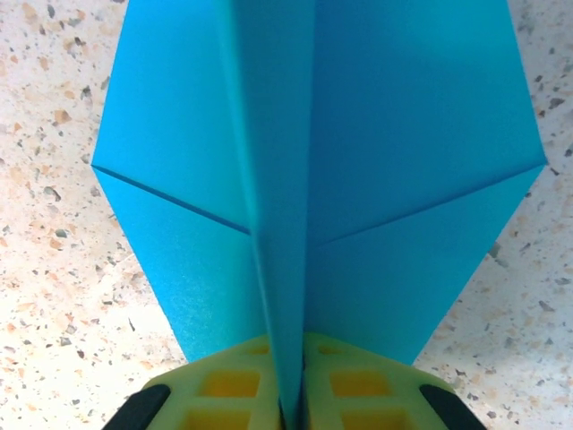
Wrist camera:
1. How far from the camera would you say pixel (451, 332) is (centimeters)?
9.0cm
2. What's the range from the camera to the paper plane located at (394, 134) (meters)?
0.078m
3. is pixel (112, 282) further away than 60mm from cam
yes
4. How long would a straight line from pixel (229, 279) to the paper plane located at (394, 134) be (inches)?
2.1in
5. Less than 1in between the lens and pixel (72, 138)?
no
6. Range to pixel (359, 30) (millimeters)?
73mm
